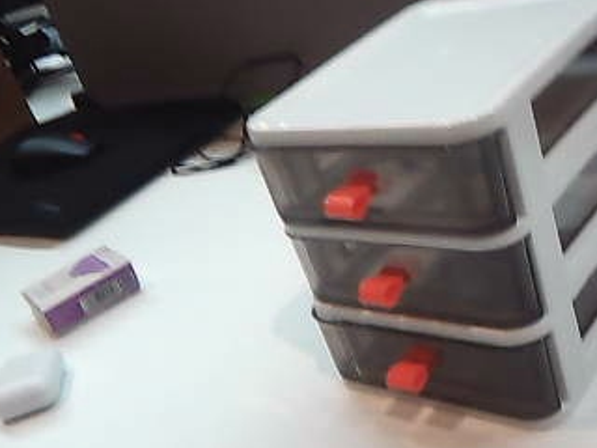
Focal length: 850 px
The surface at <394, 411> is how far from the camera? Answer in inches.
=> Maybe 17.0 inches.
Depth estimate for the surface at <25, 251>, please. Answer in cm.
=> Roughly 81.3 centimetres from the viewpoint.
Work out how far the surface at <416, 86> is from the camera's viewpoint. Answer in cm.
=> Approximately 37.3 centimetres.
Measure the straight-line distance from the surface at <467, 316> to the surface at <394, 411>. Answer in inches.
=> They're about 3.3 inches apart.
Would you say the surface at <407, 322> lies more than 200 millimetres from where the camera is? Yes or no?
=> Yes
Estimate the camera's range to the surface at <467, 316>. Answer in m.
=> 0.376 metres.
